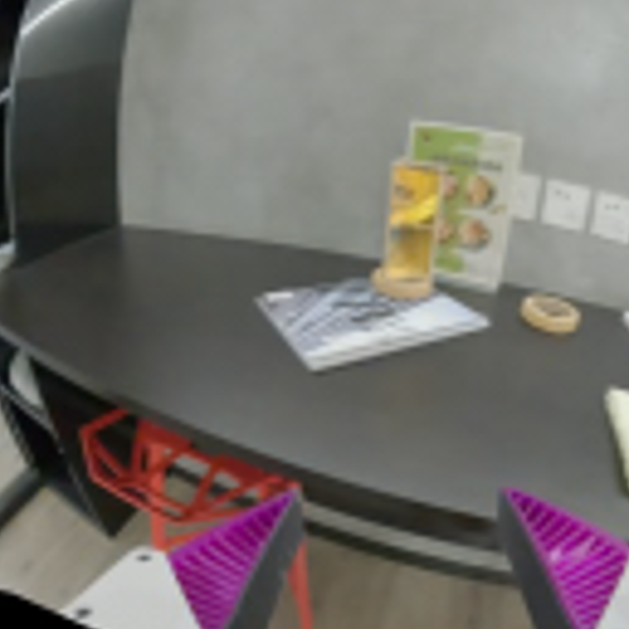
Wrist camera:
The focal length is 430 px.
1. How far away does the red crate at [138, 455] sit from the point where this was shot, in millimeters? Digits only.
730
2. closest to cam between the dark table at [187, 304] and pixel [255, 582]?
pixel [255, 582]
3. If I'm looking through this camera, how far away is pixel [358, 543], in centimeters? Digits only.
128.6
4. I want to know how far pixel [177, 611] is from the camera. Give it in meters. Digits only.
0.071
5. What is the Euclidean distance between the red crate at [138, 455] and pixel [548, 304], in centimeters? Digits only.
80.5
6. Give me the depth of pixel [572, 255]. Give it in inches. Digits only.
28.7
